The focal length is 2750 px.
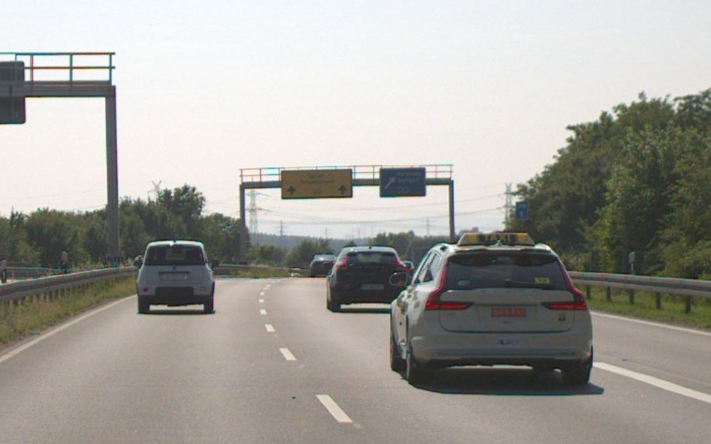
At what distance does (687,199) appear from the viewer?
7519cm

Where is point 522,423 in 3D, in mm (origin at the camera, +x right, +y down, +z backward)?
(1345, 1611, -22201)

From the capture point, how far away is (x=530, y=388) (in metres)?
27.3

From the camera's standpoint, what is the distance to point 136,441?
787 inches

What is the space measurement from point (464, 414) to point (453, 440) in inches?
122

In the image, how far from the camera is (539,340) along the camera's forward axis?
87.2ft

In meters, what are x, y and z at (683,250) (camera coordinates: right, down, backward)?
(7.78, 0.68, -65.95)

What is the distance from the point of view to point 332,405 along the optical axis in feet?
80.0

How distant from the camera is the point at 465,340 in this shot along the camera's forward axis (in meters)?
26.7

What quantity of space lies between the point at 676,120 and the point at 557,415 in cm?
5317

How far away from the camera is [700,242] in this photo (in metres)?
65.0

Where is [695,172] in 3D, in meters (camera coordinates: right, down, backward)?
(9.04, -1.31, -73.94)

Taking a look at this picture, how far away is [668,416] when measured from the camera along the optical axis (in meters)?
23.3

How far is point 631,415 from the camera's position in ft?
76.0
